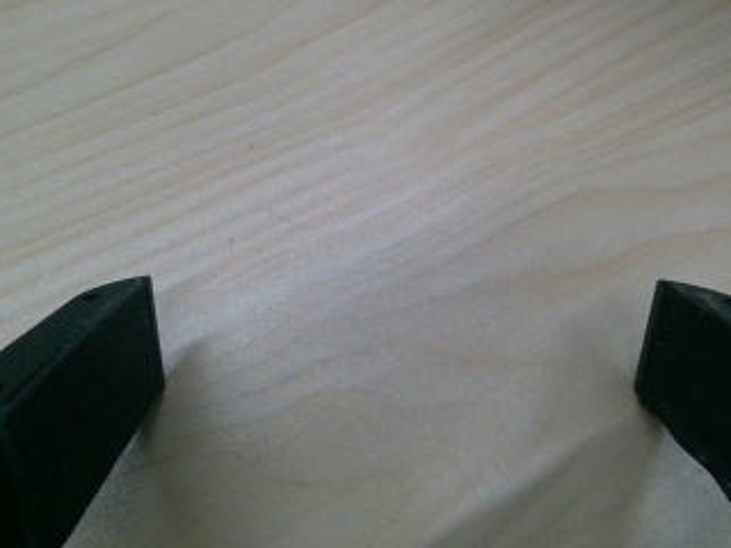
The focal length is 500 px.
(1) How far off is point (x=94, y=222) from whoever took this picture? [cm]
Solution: 11 centimeters
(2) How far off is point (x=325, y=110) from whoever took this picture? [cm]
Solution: 13 centimeters
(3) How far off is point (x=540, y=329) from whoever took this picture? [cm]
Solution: 10 centimeters
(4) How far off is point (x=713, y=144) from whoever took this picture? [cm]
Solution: 12 centimeters
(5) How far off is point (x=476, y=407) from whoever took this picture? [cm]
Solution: 10 centimeters
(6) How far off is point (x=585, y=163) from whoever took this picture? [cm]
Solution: 12 centimeters
